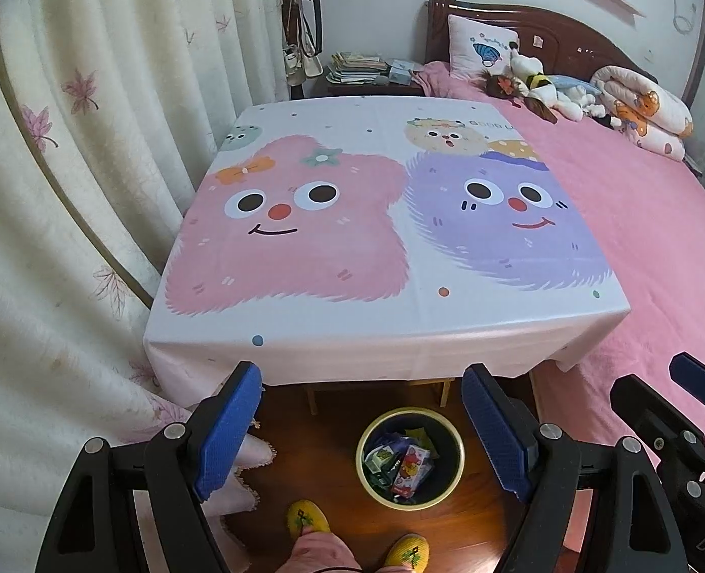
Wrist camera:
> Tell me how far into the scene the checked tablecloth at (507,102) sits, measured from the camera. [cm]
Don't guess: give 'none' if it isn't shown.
none
> depth of the table at (348,347)
[cm]
Don't guess: give 'none' if it isn't shown.
36.2
> Give the pixel coordinates of any trash. Don't guess: give 'none' if it isn't shown.
(400,458)
> Find a wood floor. Give the pixel, then the depth in cm. Don't guess: give 'none' if it isn't shown.
(474,528), 69.5 centimetres
> Find the tablecloth. Give the pixel, then the depth in cm. Don't guess: give 'none' if it isn't shown.
(326,255), 42.6 centimetres
